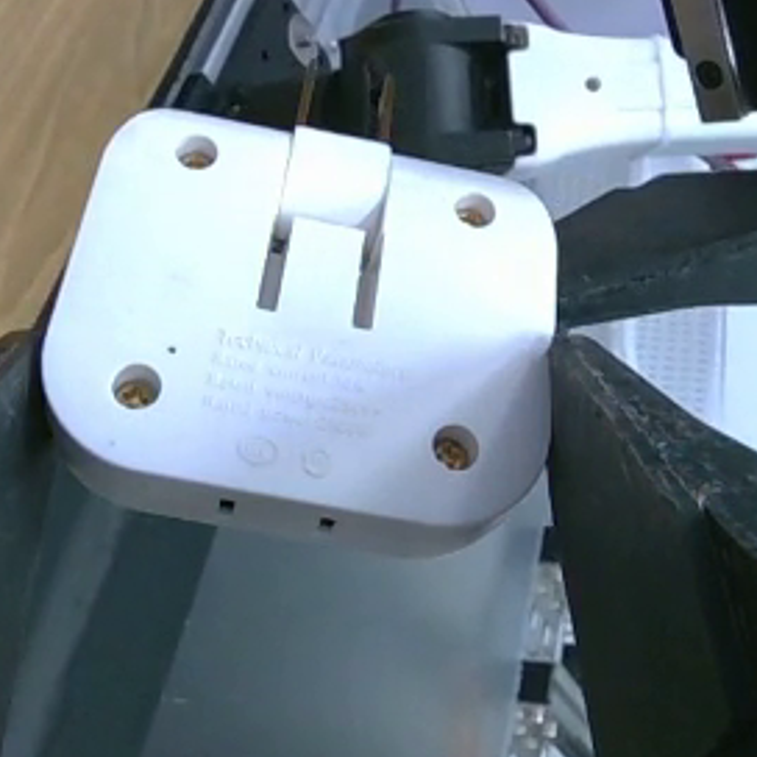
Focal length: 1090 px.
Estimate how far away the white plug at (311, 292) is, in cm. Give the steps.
True span ≈ 5.5 cm
Endpoints: (272, 530), (338, 137)
Apparent span = √((338 - 272)² + (530 - 137)²) = 399 px
Depth = focal length · true span / apparent span = 1090 · 5.5 / 399 = 15.0 cm
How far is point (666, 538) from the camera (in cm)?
8.8
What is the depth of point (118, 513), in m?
0.453
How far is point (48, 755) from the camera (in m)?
0.405
